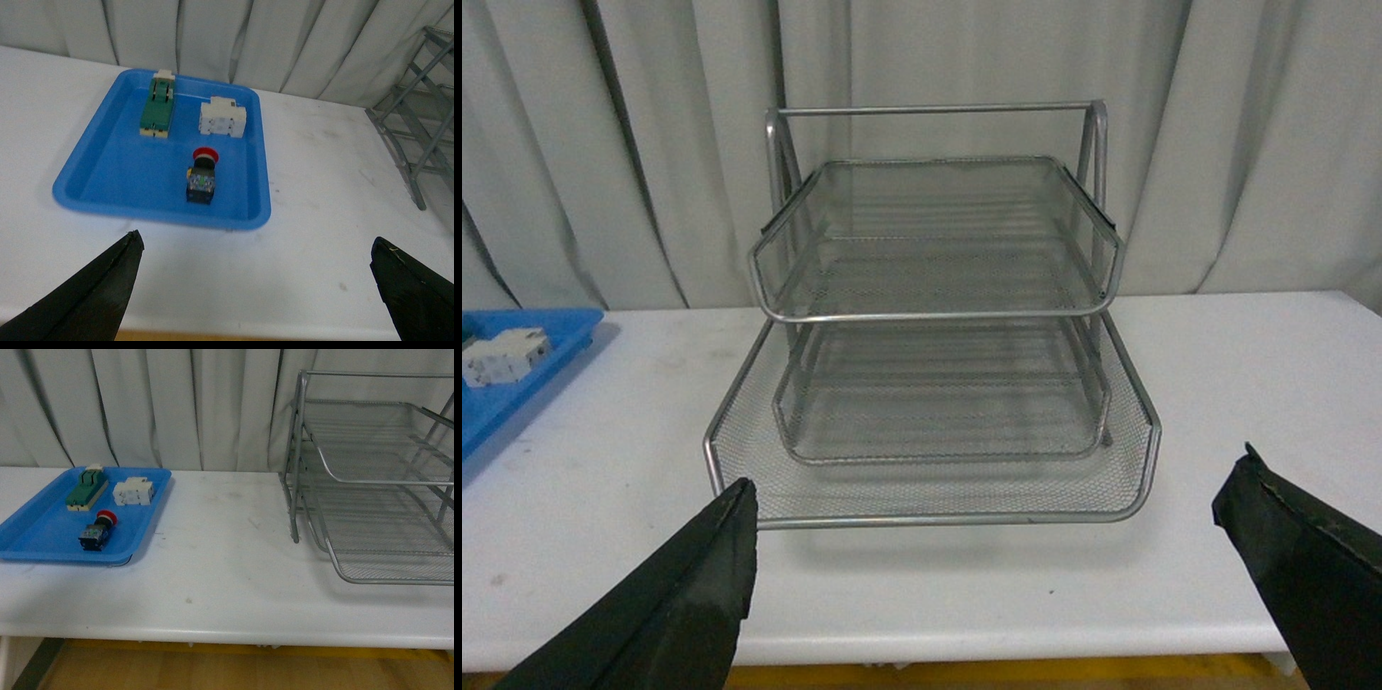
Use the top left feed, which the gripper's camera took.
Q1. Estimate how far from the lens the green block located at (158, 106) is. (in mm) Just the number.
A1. 459

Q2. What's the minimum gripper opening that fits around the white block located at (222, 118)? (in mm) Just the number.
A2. 76

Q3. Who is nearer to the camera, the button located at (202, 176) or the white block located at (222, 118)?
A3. button

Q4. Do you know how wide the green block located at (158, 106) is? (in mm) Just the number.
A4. 44

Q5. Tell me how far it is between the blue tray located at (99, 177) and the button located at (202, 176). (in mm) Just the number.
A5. 140

